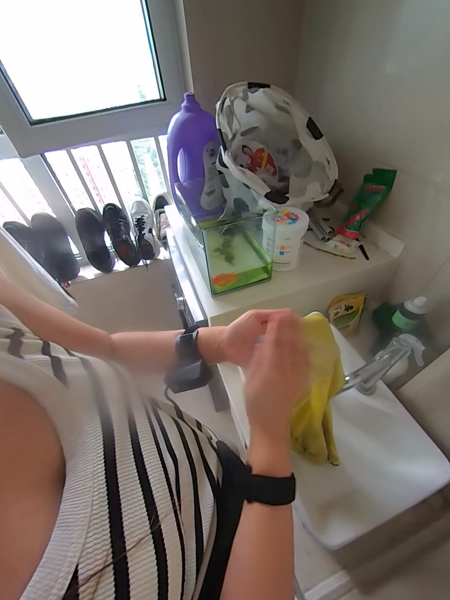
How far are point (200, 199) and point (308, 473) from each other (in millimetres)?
897

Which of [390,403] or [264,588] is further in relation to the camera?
[390,403]

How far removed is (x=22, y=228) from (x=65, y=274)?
25.8 centimetres

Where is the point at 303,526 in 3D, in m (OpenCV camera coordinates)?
(0.167, 0.482, 0.476)

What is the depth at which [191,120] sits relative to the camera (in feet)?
2.393

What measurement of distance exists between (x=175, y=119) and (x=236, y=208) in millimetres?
325

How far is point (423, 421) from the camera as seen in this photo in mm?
516

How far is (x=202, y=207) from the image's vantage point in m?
0.904

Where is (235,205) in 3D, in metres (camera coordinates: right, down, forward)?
(0.040, -0.348, 0.853)

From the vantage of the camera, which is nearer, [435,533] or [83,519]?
[83,519]

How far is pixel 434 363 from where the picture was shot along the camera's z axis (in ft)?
1.465

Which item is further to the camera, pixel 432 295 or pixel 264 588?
pixel 432 295

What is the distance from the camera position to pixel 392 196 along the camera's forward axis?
693 millimetres

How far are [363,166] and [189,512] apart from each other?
1.359 m

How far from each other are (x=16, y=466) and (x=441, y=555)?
622 millimetres

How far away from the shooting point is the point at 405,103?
859mm

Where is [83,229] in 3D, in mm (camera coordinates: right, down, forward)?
(-675, -339, 1113)

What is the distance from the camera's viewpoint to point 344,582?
15.71 inches

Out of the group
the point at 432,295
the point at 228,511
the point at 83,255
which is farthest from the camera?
the point at 83,255

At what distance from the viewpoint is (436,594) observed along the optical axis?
289 millimetres

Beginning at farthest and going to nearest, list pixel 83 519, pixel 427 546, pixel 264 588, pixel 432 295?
pixel 432 295
pixel 427 546
pixel 264 588
pixel 83 519

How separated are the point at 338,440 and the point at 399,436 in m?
0.127

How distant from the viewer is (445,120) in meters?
0.873
